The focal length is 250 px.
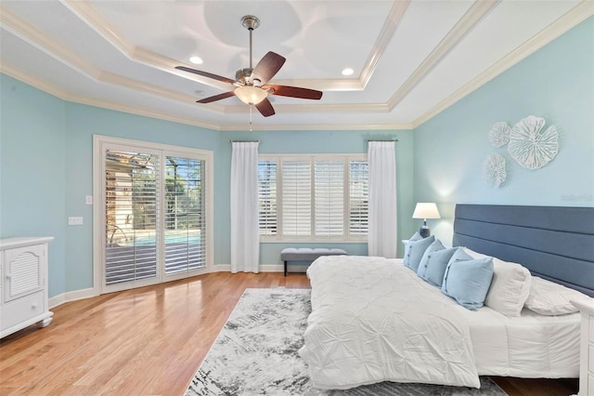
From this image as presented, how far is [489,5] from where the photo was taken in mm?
1952

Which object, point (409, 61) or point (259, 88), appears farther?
point (409, 61)

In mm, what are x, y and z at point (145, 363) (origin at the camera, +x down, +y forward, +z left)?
(1466, 2260, 1350)

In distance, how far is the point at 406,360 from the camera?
5.87 feet

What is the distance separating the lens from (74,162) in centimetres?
363

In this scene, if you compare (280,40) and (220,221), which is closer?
(280,40)

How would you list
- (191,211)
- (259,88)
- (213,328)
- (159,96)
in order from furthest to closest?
(191,211) > (159,96) > (213,328) > (259,88)

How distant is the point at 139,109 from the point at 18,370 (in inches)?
136

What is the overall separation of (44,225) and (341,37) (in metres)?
4.26

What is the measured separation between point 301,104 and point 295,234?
240 centimetres

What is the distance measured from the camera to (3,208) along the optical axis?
282 cm

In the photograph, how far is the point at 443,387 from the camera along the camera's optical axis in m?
1.91

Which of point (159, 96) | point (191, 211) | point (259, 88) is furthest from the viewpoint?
point (191, 211)

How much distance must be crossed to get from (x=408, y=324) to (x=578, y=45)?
8.29ft

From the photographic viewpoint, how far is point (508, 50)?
97.7 inches

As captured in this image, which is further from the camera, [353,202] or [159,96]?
[353,202]

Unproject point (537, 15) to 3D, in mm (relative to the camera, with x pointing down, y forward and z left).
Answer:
(-1445, 2012, -1908)

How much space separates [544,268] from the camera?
7.07 feet

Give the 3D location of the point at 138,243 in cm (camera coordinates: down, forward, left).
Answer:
(72, 407, 254)

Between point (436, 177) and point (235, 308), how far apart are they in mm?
3607

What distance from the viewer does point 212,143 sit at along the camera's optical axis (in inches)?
193

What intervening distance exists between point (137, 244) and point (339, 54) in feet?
13.2

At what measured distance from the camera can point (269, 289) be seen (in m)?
3.99
